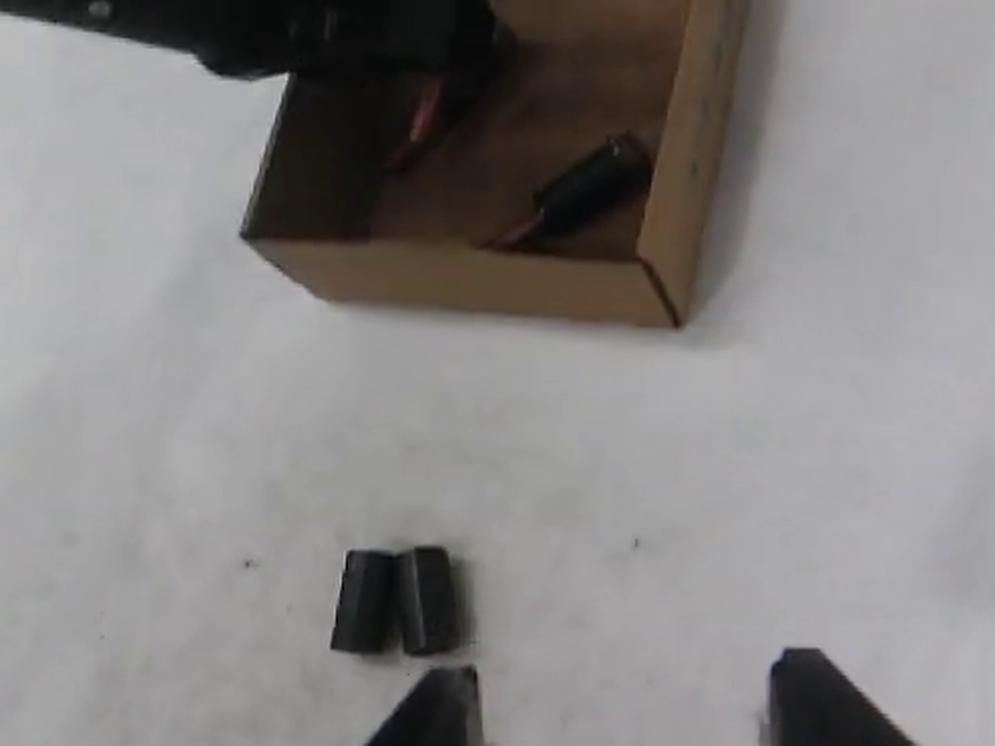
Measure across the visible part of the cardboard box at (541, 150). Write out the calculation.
Real size ≈ 15.9 cm
Edge pixels: (274, 130), (717, 164)
Apparent size = √((717 − 274)² + (164 − 130)²) = 444 px
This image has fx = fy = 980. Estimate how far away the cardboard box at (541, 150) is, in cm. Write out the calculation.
Distance from the camera = focal length × real size / apparent size = 980 × 15.9 / 444 = 35.1 cm
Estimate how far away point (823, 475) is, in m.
0.313
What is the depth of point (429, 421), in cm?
35.8
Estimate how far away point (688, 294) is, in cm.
34.0
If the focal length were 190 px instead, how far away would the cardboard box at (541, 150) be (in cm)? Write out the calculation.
Distance from the camera = focal length × real size / apparent size = 190 × 15.9 / 444 = 6.8 cm
